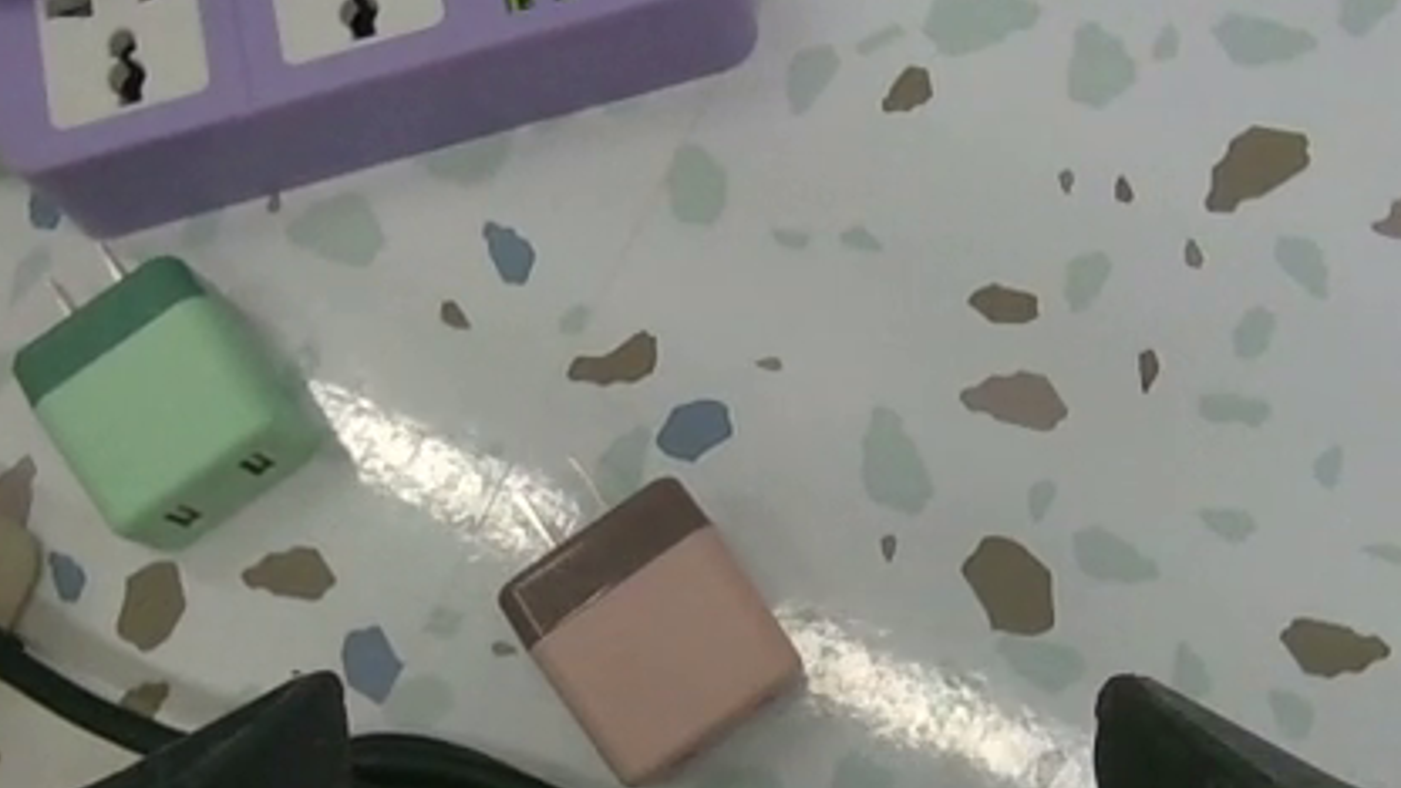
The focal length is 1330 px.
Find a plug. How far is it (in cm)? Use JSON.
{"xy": [170, 409], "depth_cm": 25.5}
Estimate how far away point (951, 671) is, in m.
0.259
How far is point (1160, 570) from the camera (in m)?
0.259
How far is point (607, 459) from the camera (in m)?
0.273
